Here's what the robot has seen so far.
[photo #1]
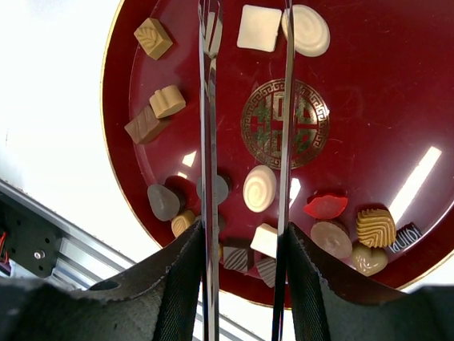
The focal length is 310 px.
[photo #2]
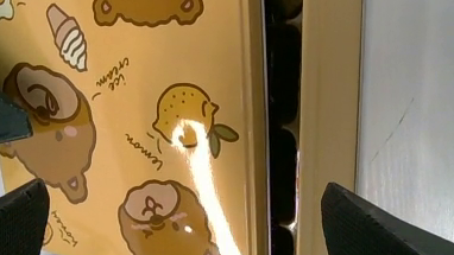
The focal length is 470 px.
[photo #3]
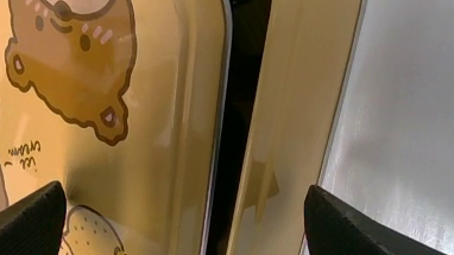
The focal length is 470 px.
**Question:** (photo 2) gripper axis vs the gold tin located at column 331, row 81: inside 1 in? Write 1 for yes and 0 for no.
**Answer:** 0

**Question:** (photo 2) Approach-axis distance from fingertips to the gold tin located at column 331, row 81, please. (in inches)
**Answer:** The forward offset of the gold tin located at column 331, row 81 from the gripper's fingertips along the approach axis is 2.5 in.

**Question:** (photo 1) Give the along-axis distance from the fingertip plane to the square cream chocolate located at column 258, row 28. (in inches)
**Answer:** The along-axis distance from the fingertips to the square cream chocolate located at column 258, row 28 works out to 5.6 in.

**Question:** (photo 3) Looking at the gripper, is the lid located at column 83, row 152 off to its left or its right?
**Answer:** The side of the gripper that the lid located at column 83, row 152 is on is the left.

